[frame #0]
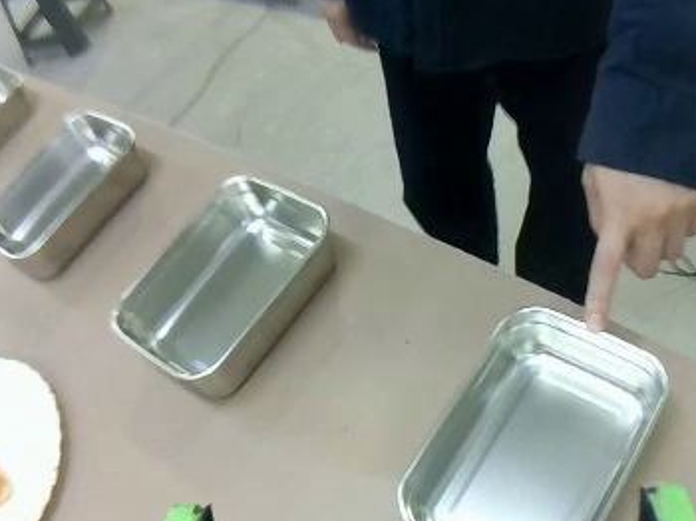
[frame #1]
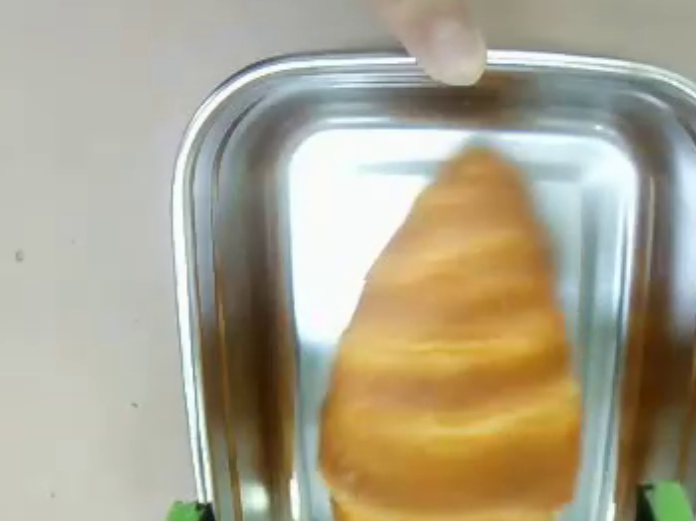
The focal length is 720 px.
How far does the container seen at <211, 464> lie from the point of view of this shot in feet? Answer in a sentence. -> The z-distance from the camera to the container seen at <211, 464> is 0.5 feet.
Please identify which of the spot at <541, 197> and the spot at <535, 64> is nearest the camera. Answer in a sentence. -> Between the spot at <541, 197> and the spot at <535, 64>, the one closer to the camera is the spot at <535, 64>.
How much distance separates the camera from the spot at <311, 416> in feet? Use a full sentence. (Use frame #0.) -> The distance between the camera and the spot at <311, 416> comes out to 1.8 feet.
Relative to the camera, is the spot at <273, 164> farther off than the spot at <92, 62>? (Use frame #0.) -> no
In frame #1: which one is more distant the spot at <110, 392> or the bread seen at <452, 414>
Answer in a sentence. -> Between the spot at <110, 392> and the bread seen at <452, 414>, the object deeper in the scene is the spot at <110, 392>.
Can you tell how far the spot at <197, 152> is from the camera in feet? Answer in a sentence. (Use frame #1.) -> In camera coordinates, the spot at <197, 152> has a depth of 0.5 feet.
